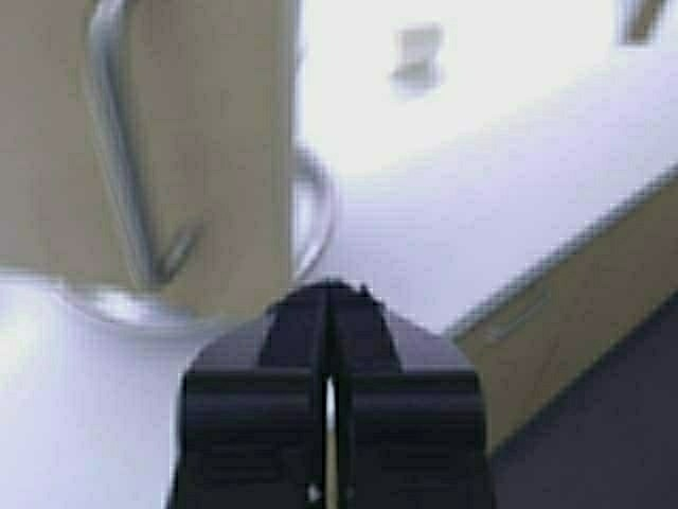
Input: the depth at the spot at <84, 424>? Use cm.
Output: 60.0 cm
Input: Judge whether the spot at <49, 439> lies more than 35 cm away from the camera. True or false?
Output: true
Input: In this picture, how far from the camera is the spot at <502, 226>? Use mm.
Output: 752 mm
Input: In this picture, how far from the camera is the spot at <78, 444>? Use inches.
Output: 23.2 in
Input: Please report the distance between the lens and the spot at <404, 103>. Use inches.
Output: 34.5 in
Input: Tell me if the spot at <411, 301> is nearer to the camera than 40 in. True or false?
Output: true
